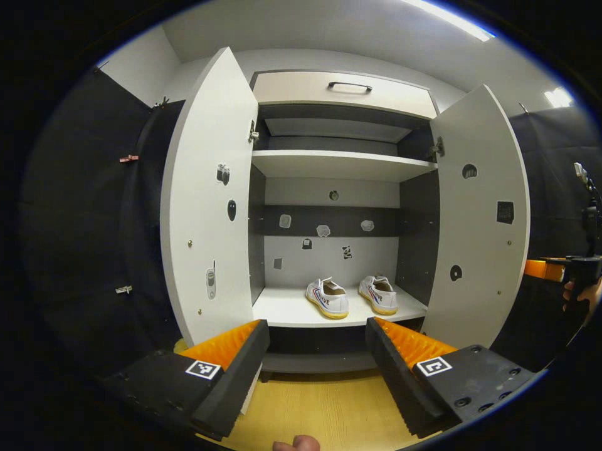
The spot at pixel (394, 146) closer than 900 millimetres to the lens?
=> yes
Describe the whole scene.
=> A white cabinet with a dark interior stands with both doors wide open, and a pair of white shoes with yellowish soles sits on a lower shelf. Small stickers dot the doors and back panel, and a drawer with a dark handle is at the top. Dark curtains hang on both sides, and black and orange gripper fingers with printed markers reach in from below.
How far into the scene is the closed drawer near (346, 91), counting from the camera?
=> Close to 417 millimetres.
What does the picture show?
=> A fisheye view of an open white cabinet holding a pair of white shoes, with a gripper's black and orange fingers in front.
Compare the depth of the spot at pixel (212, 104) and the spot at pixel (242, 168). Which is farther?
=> That's the spot at pixel (242, 168).
